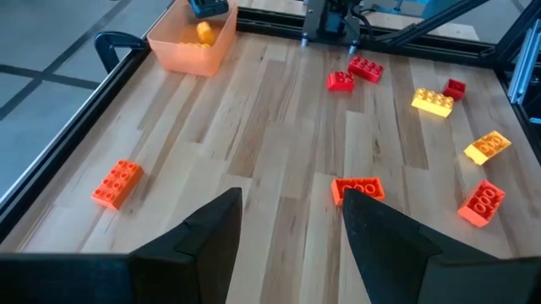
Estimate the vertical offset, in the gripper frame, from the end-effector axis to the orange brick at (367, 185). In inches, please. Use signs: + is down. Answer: 4.4
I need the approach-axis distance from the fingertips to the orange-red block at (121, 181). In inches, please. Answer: 9.2
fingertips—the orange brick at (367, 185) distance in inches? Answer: 11.5
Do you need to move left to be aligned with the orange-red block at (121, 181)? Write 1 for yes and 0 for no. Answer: 1
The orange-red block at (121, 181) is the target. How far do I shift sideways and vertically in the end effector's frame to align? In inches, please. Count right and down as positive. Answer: [-8.4, 4.0]
